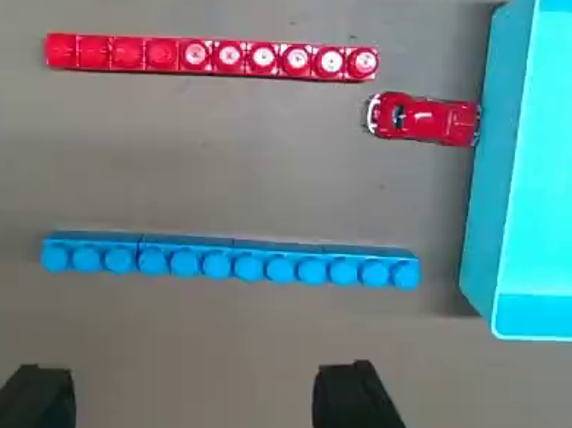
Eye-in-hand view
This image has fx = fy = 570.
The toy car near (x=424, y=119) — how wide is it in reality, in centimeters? 4.3 cm
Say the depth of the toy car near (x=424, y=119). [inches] 22.0 in
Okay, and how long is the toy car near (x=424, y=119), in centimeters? 10.9 cm
